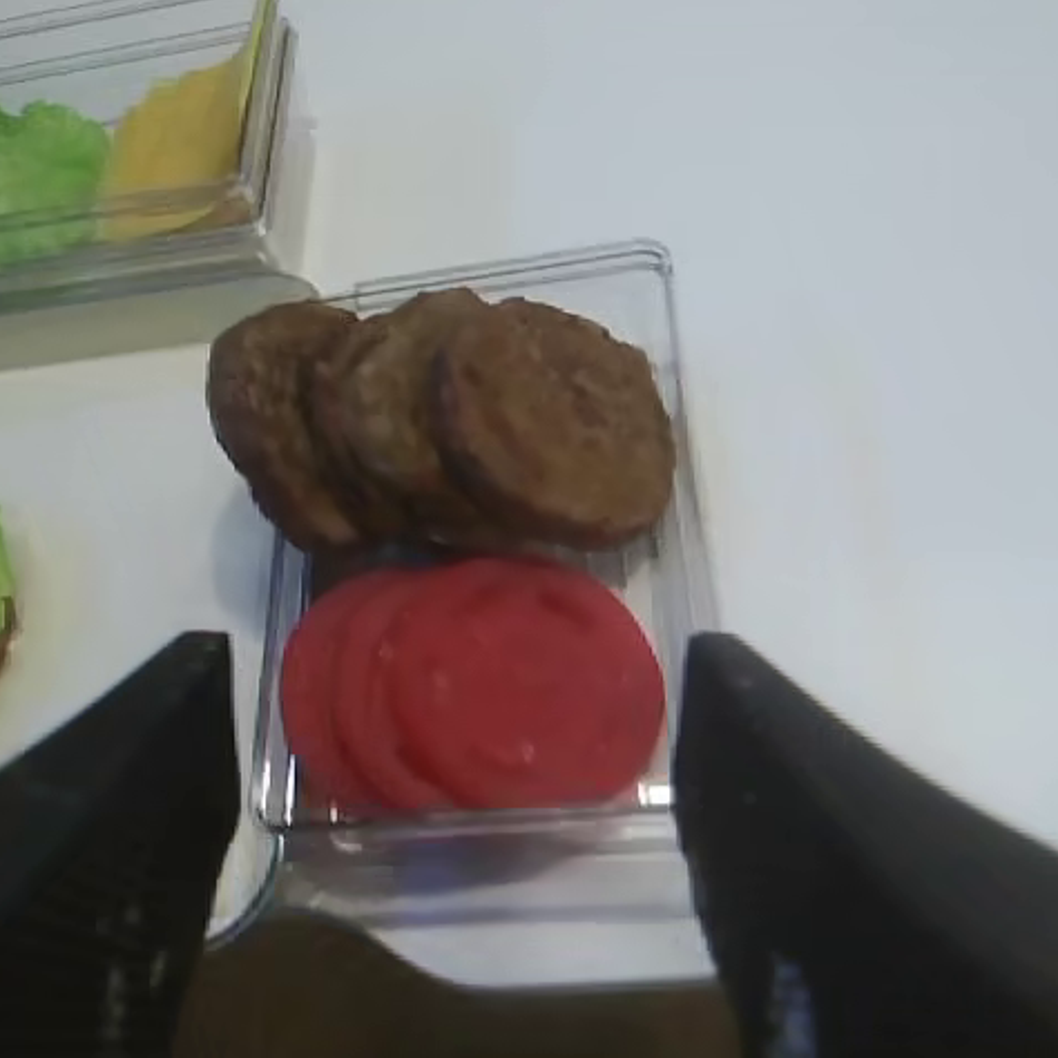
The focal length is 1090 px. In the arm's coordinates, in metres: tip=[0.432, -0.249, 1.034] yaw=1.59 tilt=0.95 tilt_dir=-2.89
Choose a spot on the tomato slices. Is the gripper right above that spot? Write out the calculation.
Tomato slices: pixel (478, 681)
Going straight down, the gripper lands at: (687, 961)
Gap right in the picture ≈ -0.049 m
Gap up in the picture ≈ 0.072 m
Picture right, in the arm's axes = (cos(yaw), sin(yaw)) = (cos(1.59), sin(1.59)) = (-0.019, 1.000)
Picture up, in the arm's axes = (-sin(yaw), cos(yaw)) = (-1.000, -0.019)
Move = gap right · picture right + gap up · picture up = -0.049 · (-0.019, 1.000) + 0.072 · (-1.000, -0.019) = (-0.071, -0.050) m
Target = tip + move = (0.432, -0.249) + (-0.071, -0.050) = (0.361, -0.299) m
Distance to move = √((-0.071)² + (-0.050)²) = 0.087 m
Lined up (within 0.02 m)? 0.087 ≥ 0.02, so no
